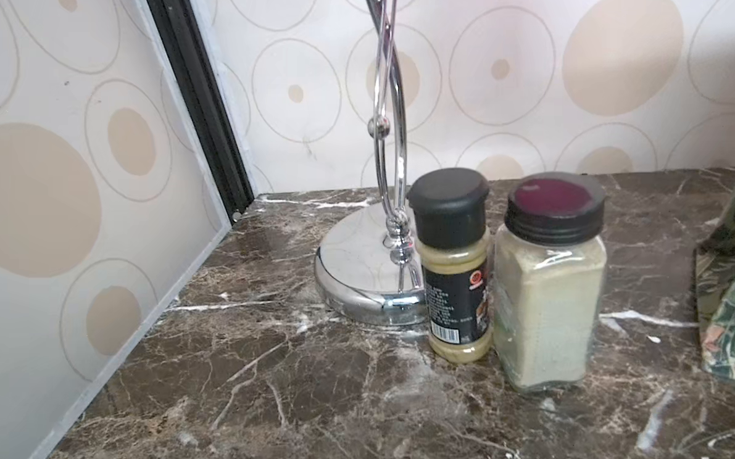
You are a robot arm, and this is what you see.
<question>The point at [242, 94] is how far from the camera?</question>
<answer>0.497 m</answer>
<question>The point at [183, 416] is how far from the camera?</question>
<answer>0.250 m</answer>
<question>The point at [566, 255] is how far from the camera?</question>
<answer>0.181 m</answer>
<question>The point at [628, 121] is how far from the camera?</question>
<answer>0.431 m</answer>
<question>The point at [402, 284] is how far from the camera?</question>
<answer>0.290 m</answer>
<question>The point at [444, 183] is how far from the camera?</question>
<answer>0.213 m</answer>
